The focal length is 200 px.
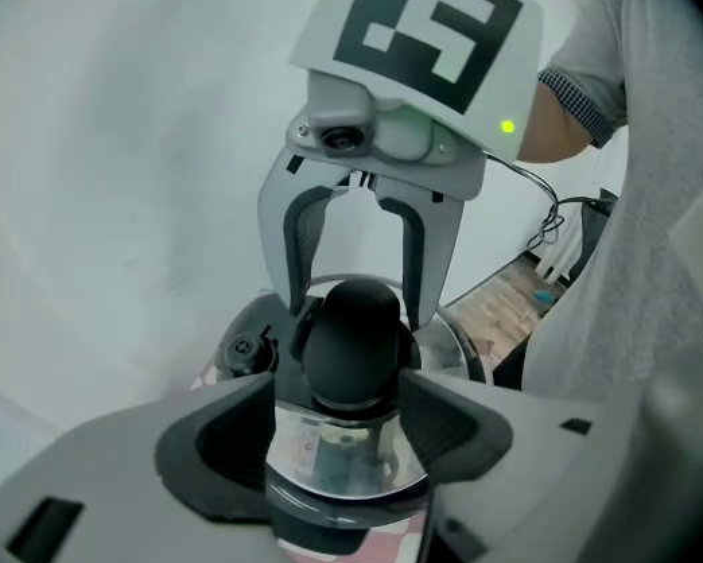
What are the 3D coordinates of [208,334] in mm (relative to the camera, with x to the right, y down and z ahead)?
(-433, 167, 523)

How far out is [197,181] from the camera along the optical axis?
0.965 feet

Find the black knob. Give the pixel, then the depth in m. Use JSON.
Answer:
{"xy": [357, 338], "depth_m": 0.131}

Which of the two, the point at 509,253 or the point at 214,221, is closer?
the point at 214,221

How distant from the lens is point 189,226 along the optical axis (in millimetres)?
334

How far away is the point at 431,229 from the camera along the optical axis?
0.12m

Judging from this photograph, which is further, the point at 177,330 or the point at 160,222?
the point at 177,330

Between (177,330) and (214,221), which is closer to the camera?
(214,221)

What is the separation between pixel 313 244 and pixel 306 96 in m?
0.38

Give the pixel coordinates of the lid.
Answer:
[338,457]

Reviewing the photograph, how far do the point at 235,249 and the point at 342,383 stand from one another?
0.42 metres

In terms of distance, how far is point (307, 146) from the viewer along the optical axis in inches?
4.03

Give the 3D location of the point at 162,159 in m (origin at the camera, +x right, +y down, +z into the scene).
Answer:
(-0.329, -0.215, 0.234)

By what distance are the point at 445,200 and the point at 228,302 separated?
0.56m

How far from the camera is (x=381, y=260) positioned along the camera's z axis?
2.287 feet

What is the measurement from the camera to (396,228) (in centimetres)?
63.4

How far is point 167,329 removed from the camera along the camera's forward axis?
436mm

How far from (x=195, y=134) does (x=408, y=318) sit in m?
0.43

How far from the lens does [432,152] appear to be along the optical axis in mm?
100
